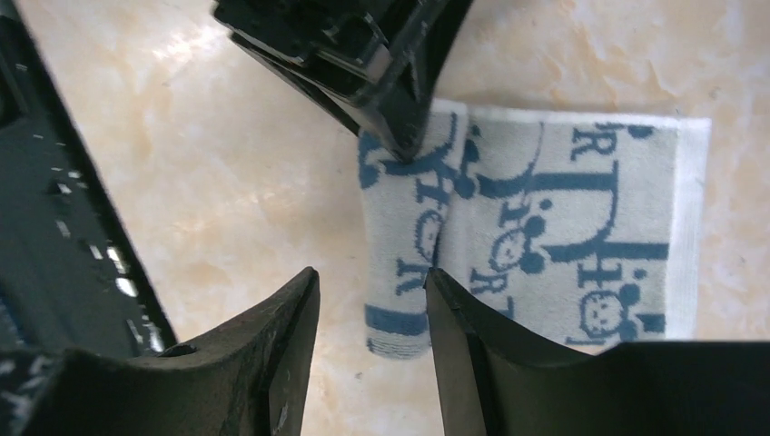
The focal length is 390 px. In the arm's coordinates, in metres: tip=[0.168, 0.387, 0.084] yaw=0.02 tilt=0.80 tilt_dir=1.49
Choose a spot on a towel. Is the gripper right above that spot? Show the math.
Towel: at (544, 202)
Spot straight below the gripper: (367, 256)
Error right in the picture ≈ 0.095 m
Error up in the picture ≈ 0.027 m
Picture right, in the arm's axes = (cos(yaw), sin(yaw)) = (cos(0.02), sin(0.02)) = (1.000, 0.020)
Picture up, in the arm's axes = (-sin(yaw), cos(yaw)) = (-0.020, 1.000)
Move = error right × picture right + error up × picture up = 0.095 × (1.000, 0.020) + 0.027 × (-0.020, 1.000) = (0.094, 0.029) m
Target = tip + move = (0.168, 0.387) + (0.094, 0.029) = (0.262, 0.416) m
Length of the move = √(0.094² + 0.029²) = 0.098 m
Lined up (within 0.02 m)? 0.098 ≥ 0.02, so no
